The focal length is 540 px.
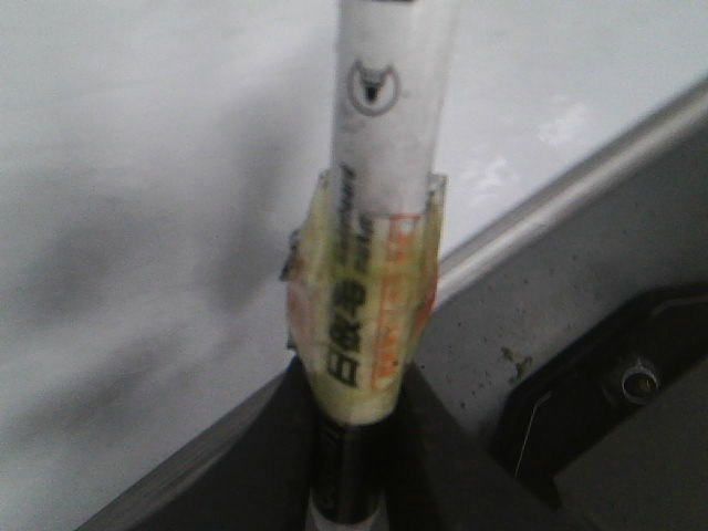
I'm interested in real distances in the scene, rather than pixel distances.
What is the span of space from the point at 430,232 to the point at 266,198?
78 mm

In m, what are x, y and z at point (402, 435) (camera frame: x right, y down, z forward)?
(0.008, 0.031, 0.090)

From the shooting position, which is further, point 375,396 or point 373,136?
point 375,396

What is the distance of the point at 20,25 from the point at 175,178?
4.5 cm

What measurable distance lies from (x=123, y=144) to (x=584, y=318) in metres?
0.976

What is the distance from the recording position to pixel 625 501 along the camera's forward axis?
2.155 feet

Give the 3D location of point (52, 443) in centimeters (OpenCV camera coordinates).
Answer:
(-9.4, 6.2, 17.0)

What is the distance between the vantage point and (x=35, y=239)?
0.130 metres

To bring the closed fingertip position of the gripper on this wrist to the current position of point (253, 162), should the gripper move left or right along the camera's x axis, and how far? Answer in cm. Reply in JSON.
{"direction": "left", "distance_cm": 2.6}

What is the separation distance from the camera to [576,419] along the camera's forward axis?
32.49 inches

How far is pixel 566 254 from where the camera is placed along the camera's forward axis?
3.251ft

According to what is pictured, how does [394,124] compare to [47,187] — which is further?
[47,187]

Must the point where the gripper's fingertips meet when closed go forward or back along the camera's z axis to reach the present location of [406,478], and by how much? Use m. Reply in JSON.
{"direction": "back", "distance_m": 0.031}

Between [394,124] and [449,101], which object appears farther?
[449,101]

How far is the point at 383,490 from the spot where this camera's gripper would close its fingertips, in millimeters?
19

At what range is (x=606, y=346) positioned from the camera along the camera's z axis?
2.919ft

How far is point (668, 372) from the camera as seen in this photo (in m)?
0.794

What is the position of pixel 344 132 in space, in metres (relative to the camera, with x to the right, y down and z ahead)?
(-0.001, -0.014, 0.071)

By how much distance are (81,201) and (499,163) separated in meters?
0.123

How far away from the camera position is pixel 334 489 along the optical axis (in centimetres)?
10.2

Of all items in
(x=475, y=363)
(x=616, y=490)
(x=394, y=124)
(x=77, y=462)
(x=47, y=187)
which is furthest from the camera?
(x=475, y=363)

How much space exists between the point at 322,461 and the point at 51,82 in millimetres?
94

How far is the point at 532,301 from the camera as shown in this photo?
38.90 inches

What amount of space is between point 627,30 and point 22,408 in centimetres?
21.0

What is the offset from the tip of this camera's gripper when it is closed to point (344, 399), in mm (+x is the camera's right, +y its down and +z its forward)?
(-1, -7, -25)

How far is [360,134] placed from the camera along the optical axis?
0.227ft

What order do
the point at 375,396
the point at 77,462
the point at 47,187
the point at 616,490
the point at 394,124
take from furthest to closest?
the point at 616,490 → the point at 77,462 → the point at 47,187 → the point at 375,396 → the point at 394,124
